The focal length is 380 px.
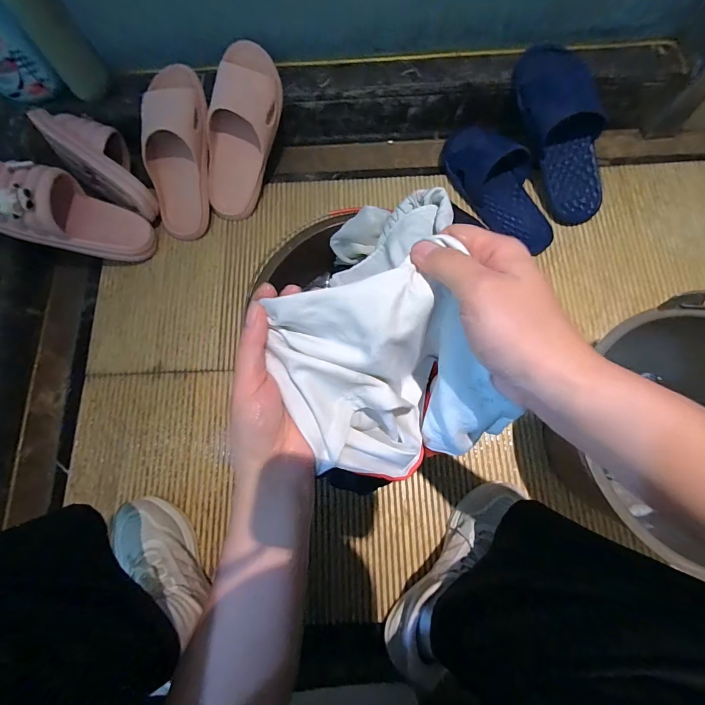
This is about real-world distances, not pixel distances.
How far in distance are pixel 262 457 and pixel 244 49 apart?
0.65m

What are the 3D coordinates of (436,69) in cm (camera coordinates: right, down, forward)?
(13.9, -46.7, 62.1)

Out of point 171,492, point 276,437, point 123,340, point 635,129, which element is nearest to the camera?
point 276,437

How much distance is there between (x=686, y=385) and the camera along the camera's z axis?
509mm

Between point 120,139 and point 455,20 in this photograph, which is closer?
point 455,20

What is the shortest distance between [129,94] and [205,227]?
0.27 m

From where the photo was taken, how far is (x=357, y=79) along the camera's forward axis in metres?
0.63

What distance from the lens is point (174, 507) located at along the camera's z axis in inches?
21.23

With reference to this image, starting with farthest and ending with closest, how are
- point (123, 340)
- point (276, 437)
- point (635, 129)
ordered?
point (635, 129) > point (123, 340) > point (276, 437)

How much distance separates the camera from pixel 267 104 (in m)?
0.60

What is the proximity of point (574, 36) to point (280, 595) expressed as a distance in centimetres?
86.0

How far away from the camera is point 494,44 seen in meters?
0.61

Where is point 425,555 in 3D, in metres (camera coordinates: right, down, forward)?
(0.099, 0.276, 0.512)

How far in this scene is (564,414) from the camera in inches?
7.16

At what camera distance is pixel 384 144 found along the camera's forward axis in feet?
2.38

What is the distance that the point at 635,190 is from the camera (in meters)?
0.66

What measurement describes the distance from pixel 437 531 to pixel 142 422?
460mm

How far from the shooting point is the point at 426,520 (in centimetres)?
52.5

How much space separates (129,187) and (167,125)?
116mm

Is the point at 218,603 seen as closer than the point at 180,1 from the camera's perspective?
Yes

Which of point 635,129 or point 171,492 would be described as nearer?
point 171,492

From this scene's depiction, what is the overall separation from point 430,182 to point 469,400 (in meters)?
0.54

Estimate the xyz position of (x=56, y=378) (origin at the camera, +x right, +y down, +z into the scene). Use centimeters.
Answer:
(-48.4, 4.2, 61.5)
